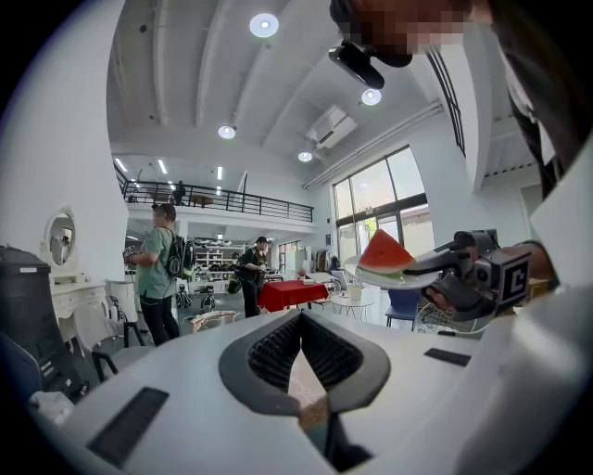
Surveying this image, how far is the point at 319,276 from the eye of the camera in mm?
4835

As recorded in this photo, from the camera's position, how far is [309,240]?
6.88 m

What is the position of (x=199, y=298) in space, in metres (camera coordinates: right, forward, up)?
(-2.937, 3.435, -1.669)

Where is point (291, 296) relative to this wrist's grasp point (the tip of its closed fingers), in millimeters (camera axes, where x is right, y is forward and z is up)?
(-123, 1597, -645)

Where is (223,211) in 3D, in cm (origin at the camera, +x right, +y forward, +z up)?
(-264.1, 445.4, 103.4)

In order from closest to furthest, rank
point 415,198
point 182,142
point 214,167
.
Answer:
point 415,198, point 182,142, point 214,167

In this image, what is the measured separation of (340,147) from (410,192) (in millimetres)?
3367

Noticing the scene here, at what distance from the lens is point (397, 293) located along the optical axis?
1719mm

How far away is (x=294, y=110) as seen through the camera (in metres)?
3.99

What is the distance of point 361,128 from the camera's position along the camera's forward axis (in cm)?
426.1

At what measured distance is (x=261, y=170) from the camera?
19.278 feet

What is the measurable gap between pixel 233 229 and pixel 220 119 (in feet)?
14.70

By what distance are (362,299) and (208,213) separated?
193.97 inches

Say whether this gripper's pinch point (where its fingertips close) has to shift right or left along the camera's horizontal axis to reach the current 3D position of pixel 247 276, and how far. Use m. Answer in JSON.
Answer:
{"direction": "left", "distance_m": 0.879}

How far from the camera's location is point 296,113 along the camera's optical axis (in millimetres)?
4099

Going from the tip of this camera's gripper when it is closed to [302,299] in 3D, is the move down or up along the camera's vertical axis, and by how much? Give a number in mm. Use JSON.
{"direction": "down", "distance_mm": 713}

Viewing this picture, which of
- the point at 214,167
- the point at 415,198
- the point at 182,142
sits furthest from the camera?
the point at 214,167

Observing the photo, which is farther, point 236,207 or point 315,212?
point 315,212

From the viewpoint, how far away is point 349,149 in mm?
4740

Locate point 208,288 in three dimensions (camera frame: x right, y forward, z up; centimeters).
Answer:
(-332.3, 445.6, -174.2)

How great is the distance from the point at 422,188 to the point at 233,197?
6295mm

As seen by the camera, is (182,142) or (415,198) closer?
(415,198)

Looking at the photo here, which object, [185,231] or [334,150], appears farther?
[334,150]

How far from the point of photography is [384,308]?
9.247 feet

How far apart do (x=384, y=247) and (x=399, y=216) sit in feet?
15.44

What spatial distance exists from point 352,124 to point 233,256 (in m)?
6.16

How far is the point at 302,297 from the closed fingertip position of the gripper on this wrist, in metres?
1.81
